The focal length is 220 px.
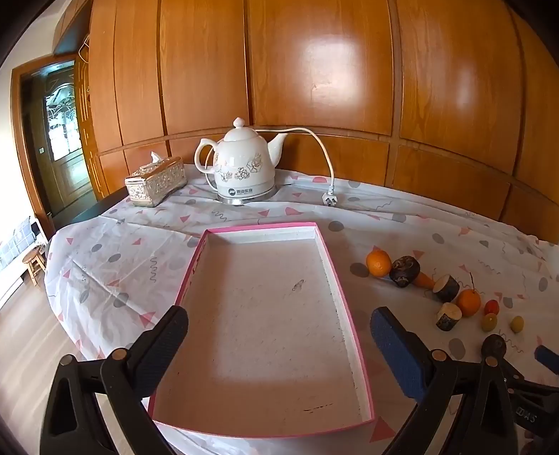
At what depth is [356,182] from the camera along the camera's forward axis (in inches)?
20.49

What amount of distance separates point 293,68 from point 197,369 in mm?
617

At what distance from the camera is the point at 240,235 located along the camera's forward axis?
35.6cm

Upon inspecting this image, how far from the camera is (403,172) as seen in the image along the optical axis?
1.555 ft

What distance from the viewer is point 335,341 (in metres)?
0.201

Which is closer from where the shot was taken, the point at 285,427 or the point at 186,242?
the point at 285,427

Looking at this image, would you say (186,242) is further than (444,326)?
Yes

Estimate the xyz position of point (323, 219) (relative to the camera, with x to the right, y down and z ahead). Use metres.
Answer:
(0.083, -0.016, 0.410)

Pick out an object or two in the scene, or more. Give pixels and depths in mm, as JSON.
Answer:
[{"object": "wood-panelled wall", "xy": [316, 66], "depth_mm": 422}, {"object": "white ceramic electric kettle", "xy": [241, 165], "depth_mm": 456}, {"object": "silver tissue box", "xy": [156, 182], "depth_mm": 530}, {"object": "shallow pink-rimmed box", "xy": [274, 327], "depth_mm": 221}]

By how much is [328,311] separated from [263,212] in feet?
0.857

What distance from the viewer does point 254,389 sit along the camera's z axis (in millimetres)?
159

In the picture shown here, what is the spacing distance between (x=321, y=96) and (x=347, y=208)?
28.5 cm

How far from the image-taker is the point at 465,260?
302 mm

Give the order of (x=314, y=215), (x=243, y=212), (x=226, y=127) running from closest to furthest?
(x=314, y=215)
(x=243, y=212)
(x=226, y=127)

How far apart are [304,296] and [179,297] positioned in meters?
0.151

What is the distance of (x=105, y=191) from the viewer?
3.659 ft

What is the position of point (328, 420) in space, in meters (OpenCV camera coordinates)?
(0.043, 0.163, 0.128)

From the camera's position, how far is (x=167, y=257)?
0.339 m
